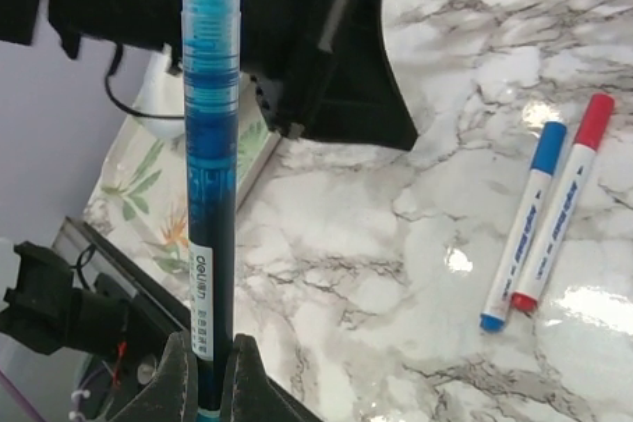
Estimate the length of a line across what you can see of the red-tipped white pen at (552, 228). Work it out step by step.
True size ≈ 12.4 cm
Edges: (520, 310), (606, 95)
Apparent size = sqrt((606 - 520)^2 + (310 - 95)^2) = 232 px
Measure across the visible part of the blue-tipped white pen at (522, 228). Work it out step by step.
True size ≈ 12.4 cm
Edges: (488, 332), (557, 123)
Apparent size = sqrt((557 - 488)^2 + (332 - 123)^2) = 220 px
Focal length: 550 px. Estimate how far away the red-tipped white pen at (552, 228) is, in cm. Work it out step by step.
Distance = focal length * true size / apparent size = 550 * 12.4 / 232 = 29.4 cm
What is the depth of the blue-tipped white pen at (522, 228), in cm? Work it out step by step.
Distance = focal length * true size / apparent size = 550 * 12.4 / 220 = 31.0 cm
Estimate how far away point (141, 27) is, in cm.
24.7
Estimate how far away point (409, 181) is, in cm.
37.7
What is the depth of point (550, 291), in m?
0.287
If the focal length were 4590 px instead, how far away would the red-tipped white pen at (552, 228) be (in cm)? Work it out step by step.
Distance = focal length * true size / apparent size = 4590 * 12.4 / 232 = 245.3 cm
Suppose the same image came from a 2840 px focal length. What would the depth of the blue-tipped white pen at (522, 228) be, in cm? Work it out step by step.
Distance = focal length * true size / apparent size = 2840 * 12.4 / 220 = 160.1 cm
